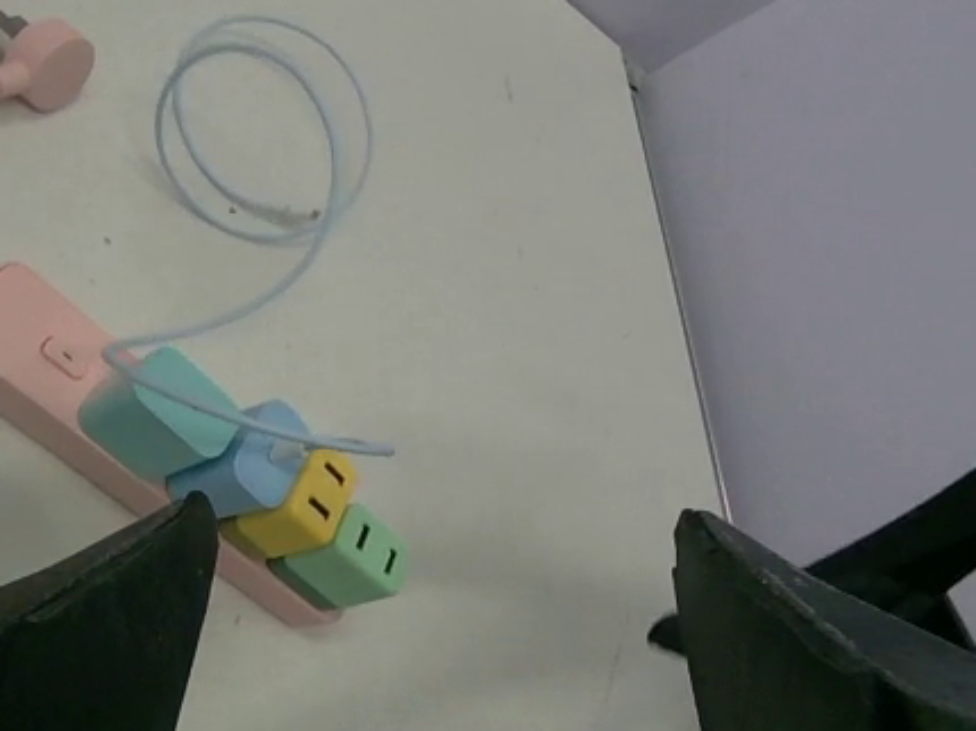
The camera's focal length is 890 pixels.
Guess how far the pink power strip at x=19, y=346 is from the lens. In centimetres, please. Close to 32.4 centimetres.
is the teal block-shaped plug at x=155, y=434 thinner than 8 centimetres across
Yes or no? Yes.
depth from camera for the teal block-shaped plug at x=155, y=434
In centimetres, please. 32.6 centimetres.
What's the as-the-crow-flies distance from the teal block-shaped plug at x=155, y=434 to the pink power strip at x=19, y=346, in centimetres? Somewhere around 6.0 centimetres.
